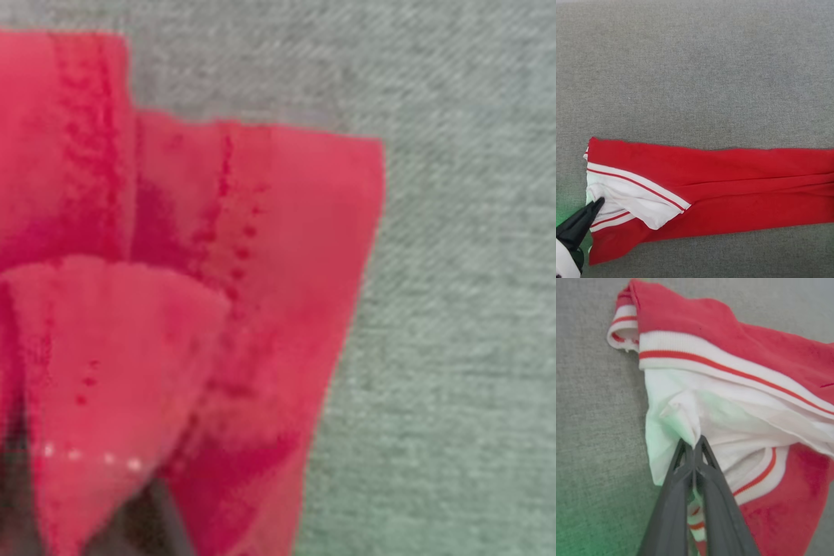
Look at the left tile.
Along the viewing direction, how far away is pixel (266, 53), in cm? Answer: about 11.1 centimeters
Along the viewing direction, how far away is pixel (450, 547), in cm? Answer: about 10.8 centimeters
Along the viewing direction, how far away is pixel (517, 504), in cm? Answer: about 11.0 centimeters
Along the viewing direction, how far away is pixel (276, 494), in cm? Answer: about 10.0 centimeters
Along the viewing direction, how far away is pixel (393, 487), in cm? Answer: about 10.7 centimeters
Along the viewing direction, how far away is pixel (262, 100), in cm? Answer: about 11.0 centimeters
